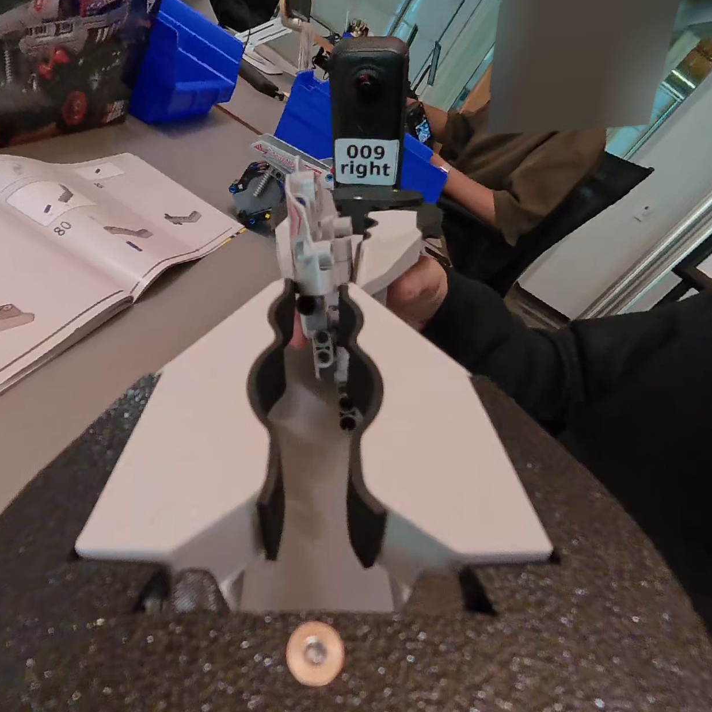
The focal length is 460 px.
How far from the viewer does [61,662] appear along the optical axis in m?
0.05

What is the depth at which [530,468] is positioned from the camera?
0.262ft

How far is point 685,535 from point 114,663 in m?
0.32

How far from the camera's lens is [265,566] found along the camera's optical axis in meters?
0.21

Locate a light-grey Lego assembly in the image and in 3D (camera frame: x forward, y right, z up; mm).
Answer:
(319,255), at (141, -12, 32)

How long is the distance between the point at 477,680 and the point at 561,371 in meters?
0.40

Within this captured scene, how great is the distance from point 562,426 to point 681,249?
3971mm

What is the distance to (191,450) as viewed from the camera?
78mm

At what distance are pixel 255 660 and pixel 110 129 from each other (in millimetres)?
515

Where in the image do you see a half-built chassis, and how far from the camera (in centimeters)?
(259,189), 41.7 centimeters

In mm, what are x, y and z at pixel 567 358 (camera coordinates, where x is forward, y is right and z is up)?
(428, 184, 0)

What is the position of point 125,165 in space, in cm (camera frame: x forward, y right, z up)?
(39.4, -21.0, 17.4)

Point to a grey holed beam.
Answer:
(326,345)

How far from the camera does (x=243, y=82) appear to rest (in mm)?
930

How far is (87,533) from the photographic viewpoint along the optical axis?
0.210ft

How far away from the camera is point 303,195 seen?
0.477 feet

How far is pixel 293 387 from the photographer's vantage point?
1.000 feet
